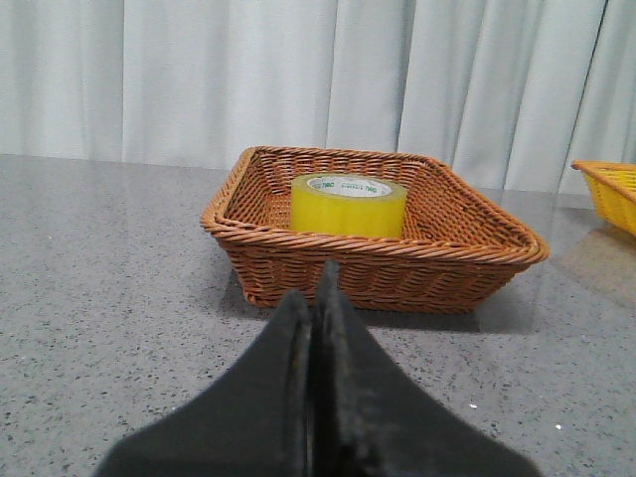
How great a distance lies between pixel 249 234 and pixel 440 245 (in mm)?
125

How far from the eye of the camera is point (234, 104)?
2.480ft

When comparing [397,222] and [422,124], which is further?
[422,124]

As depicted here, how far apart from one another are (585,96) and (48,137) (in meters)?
0.844

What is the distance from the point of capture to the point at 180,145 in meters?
0.771

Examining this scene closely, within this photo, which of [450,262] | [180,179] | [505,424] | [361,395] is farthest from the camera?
[180,179]

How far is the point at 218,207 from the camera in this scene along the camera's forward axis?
36.0 centimetres

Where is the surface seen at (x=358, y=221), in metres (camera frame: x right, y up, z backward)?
(0.034, -0.004, -0.422)

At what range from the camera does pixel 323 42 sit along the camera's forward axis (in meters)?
0.726

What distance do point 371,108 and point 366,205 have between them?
38.4 centimetres

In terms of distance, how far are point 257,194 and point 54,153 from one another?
0.416m

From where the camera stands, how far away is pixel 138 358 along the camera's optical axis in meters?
0.288

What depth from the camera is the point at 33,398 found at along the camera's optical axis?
24.8 cm

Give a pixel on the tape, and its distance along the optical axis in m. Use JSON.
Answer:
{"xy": [348, 205], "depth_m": 0.418}

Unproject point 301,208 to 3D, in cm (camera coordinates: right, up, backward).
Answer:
(-1.6, 0.8, -44.1)

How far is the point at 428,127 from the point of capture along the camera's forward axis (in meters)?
0.779

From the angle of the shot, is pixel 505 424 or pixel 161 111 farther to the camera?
pixel 161 111

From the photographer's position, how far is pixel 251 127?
0.770m
